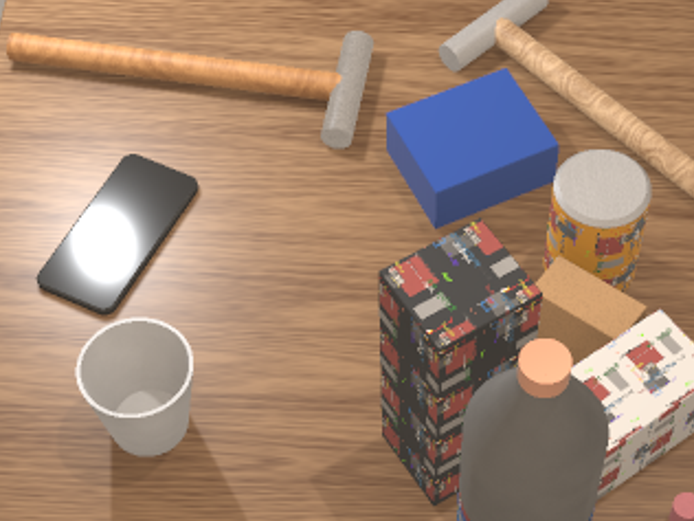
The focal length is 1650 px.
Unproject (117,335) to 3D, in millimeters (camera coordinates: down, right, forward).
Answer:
(55, -169, 1223)

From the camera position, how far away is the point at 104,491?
4.034ft

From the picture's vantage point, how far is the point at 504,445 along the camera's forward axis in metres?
0.95

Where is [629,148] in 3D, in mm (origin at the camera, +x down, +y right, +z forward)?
(-94, 238, 1390)

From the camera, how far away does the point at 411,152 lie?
1340 millimetres

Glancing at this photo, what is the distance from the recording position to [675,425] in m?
1.20

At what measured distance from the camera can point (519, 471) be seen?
0.95 meters

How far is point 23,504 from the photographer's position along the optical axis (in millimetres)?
1225

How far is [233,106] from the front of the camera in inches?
56.59

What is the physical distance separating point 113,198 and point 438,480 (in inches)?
15.08

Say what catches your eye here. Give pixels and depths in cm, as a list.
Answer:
- cup (139, 383): 126.7 cm

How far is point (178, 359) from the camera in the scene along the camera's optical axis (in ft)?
4.03
